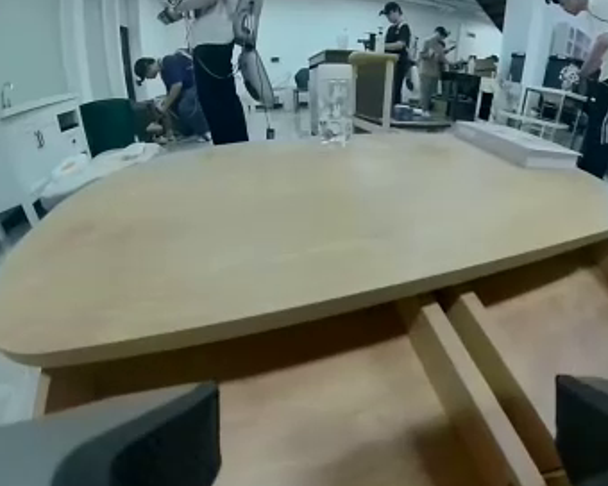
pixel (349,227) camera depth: 23.6 cm
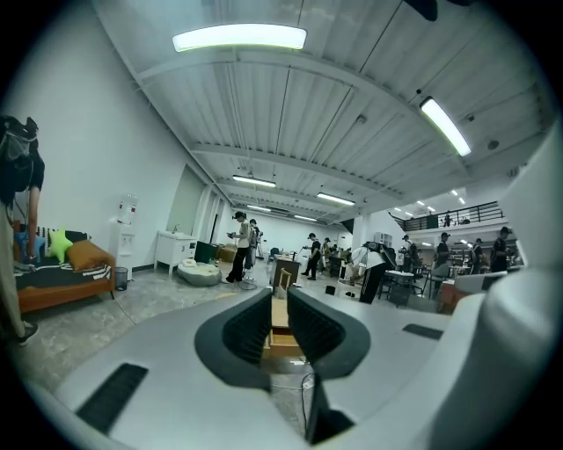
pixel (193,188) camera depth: 357.2 cm
